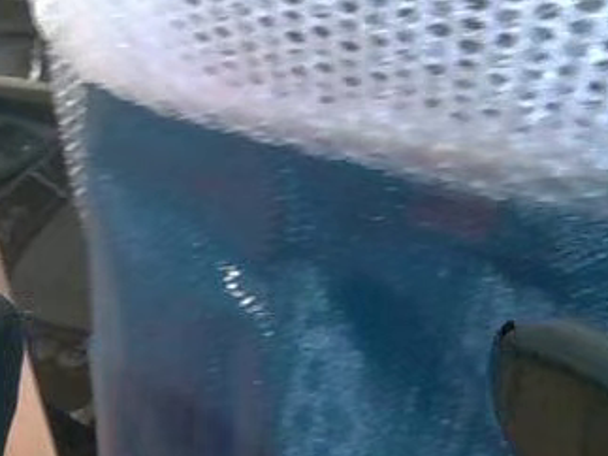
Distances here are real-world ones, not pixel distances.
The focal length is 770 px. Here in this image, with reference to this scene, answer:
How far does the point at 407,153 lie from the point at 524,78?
0.124ft

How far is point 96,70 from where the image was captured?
245mm

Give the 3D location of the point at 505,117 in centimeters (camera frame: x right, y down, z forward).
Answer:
(4.7, -2.6, 19.1)

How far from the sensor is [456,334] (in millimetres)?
241

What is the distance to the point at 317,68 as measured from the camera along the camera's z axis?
20.0 cm

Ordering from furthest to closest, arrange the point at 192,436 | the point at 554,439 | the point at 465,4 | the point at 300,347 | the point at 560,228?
the point at 192,436 → the point at 300,347 → the point at 560,228 → the point at 465,4 → the point at 554,439

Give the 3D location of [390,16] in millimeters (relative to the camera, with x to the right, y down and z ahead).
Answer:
(19, -49, 182)

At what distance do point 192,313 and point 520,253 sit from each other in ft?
0.410

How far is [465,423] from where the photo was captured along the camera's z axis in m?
0.257

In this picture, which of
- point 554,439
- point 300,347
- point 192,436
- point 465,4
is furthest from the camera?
point 192,436

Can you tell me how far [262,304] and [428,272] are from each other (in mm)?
63

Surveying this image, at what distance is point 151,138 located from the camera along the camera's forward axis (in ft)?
0.824

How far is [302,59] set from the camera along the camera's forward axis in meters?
0.200

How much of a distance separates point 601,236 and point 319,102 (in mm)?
80

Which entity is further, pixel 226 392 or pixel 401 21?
pixel 226 392

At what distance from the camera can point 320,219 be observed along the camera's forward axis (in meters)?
0.239

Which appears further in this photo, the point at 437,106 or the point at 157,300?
the point at 157,300

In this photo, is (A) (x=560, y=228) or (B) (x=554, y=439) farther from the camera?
(A) (x=560, y=228)

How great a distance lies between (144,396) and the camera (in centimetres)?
33.1

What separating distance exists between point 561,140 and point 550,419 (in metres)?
0.112

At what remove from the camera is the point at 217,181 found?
25.0 centimetres

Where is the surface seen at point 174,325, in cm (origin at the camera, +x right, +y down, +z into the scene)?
(-5.2, 3.9, 29.6)

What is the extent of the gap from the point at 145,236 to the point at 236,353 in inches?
2.20
